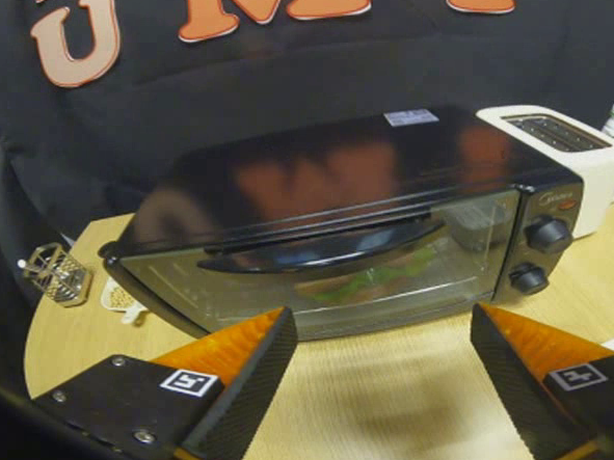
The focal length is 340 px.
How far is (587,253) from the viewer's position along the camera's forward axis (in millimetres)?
322

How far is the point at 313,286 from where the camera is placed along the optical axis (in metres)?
0.26

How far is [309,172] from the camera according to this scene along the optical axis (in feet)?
0.94

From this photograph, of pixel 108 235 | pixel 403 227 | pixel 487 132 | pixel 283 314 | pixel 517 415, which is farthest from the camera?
pixel 108 235

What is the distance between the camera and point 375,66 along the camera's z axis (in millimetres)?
601

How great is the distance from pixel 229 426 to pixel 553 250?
0.25 m

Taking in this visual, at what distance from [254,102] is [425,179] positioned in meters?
0.55

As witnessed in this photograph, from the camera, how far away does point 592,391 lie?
0.176ft

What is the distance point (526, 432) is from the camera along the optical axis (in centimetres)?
7.0

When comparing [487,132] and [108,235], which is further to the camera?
[108,235]

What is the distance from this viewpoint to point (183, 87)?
65.4cm

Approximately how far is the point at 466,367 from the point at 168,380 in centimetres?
28.6

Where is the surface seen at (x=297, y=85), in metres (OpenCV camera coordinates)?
(-0.031, -0.335, 0.641)

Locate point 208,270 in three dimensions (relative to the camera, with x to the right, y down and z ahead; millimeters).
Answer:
(-75, 35, 248)

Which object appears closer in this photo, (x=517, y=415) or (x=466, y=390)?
(x=517, y=415)

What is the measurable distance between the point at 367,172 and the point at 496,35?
0.58 metres

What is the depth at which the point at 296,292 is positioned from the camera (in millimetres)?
267

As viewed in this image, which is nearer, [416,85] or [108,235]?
[416,85]

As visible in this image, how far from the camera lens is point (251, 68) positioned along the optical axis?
62.0cm

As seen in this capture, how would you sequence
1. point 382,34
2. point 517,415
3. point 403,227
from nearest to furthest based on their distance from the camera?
1. point 517,415
2. point 403,227
3. point 382,34

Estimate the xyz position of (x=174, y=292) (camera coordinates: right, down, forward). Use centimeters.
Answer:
(-11.4, 6.1, 26.9)

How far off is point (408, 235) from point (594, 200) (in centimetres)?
27.6

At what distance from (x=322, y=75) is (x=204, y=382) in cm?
67.3
